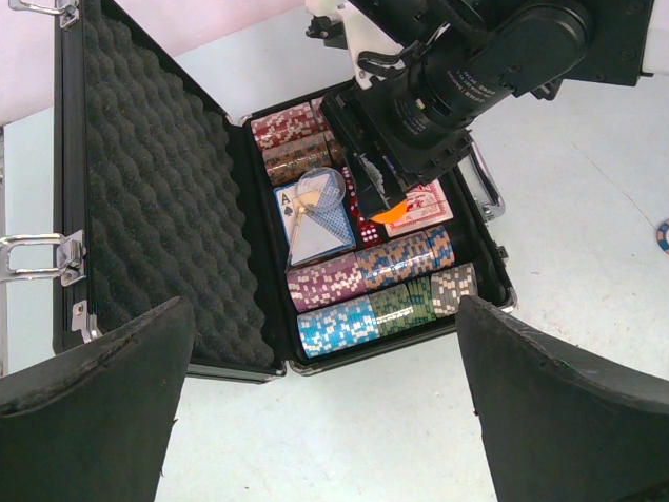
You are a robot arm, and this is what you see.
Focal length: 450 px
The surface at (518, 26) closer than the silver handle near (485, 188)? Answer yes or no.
Yes.
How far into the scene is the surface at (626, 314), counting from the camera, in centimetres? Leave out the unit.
40.3
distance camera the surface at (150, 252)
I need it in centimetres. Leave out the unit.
30.0
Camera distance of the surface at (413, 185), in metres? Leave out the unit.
0.354
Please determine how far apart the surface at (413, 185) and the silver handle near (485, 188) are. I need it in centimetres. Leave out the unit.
14.7
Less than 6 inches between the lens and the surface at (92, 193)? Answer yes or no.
No.
